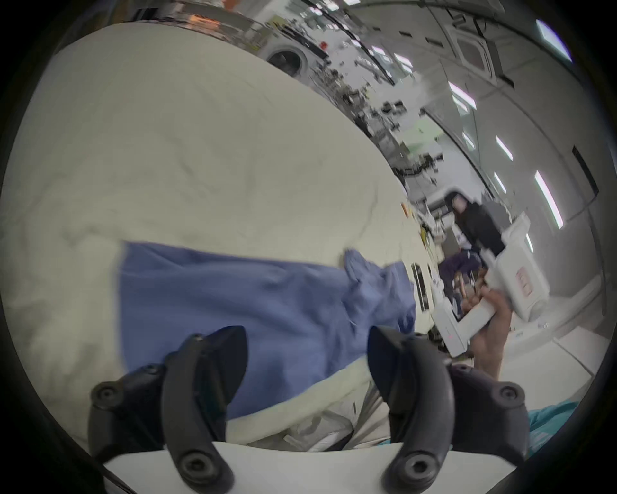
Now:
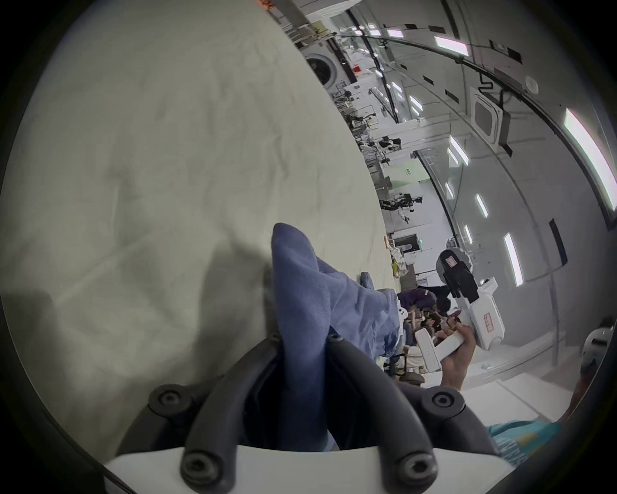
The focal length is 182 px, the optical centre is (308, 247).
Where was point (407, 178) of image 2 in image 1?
[422, 139]
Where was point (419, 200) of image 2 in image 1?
[440, 157]
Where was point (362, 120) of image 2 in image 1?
[359, 94]
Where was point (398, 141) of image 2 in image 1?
[400, 103]
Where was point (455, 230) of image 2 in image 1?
[486, 180]
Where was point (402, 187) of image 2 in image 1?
[419, 148]
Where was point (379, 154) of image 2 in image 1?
[386, 122]
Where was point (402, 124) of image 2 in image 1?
[399, 85]
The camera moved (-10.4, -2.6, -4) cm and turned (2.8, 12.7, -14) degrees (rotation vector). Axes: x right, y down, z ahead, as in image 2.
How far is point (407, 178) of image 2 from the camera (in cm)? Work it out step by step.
Same point in image 1: (422, 139)
Lens distortion: too large to triangulate
Depth by eye ≈ 477.5 cm
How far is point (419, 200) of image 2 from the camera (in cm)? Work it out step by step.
Same point in image 1: (440, 157)
Lens distortion: too large to triangulate
Depth by eye ≈ 403.5 cm
